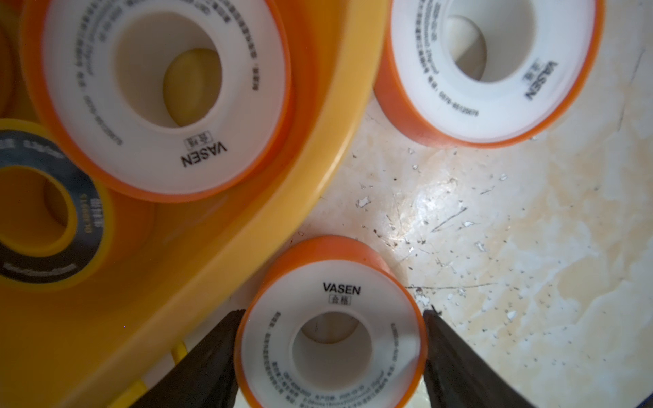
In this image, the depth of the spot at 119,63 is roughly 0.07 m.
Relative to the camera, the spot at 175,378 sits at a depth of 0.06 m.
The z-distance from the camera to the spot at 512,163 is 0.10 m.
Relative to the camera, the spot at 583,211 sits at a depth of 0.11 m.
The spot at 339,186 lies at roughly 0.10 m from the camera.
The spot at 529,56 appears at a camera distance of 0.07 m.
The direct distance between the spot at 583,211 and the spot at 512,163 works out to 0.05 m.
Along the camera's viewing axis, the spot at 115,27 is 0.06 m out.
